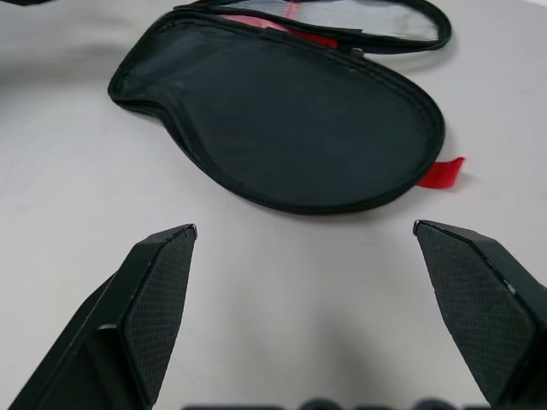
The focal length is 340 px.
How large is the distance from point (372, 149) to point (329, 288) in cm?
10.1

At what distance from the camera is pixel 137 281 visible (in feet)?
0.220

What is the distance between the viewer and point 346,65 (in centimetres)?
27.5

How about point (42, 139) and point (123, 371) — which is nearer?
point (123, 371)

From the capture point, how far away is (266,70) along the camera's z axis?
0.899 ft

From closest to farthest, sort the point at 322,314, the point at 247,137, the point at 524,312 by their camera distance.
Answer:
the point at 524,312, the point at 322,314, the point at 247,137

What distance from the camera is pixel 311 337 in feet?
0.506

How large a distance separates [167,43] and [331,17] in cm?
17.0

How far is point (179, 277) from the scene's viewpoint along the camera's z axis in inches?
3.49

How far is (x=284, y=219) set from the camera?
7.68 inches

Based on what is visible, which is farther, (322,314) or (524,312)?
(322,314)

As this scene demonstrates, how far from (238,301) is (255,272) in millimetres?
19

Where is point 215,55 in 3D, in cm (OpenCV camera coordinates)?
(-4.6, -12.9, 28.9)

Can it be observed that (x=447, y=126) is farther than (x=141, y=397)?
Yes

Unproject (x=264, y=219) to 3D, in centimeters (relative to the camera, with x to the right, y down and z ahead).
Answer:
(-0.3, 0.9, 19.5)

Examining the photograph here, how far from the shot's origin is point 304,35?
302 millimetres

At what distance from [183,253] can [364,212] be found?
0.131 metres

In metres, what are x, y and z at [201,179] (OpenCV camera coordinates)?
(-0.043, -0.016, 0.215)

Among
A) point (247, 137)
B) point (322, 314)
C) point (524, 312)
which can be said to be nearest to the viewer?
point (524, 312)

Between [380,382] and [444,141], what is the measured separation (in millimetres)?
167

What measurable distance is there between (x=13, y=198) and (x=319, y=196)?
19.0 centimetres

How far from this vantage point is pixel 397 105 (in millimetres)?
247

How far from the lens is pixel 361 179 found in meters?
0.204
